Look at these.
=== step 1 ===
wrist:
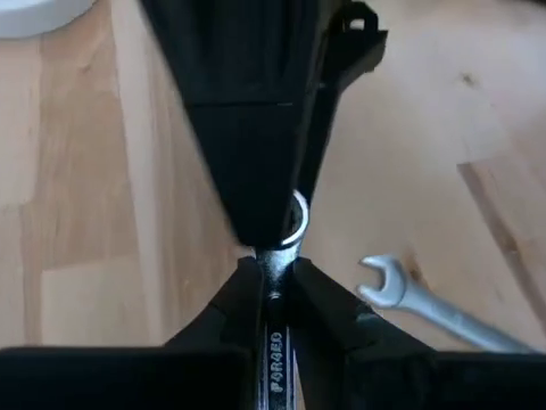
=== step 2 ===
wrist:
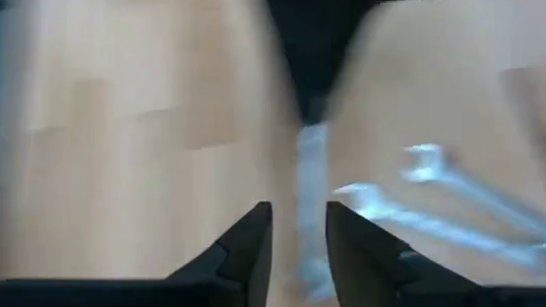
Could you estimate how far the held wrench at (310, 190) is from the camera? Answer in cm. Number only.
21.2

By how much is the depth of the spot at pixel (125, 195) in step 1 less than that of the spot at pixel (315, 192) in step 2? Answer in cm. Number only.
3.6

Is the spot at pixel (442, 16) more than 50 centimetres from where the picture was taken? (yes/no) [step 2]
no

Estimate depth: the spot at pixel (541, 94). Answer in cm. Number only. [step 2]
21.4

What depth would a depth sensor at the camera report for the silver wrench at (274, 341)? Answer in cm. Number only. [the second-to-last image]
9.5

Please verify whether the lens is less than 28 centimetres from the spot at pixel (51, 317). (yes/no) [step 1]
yes

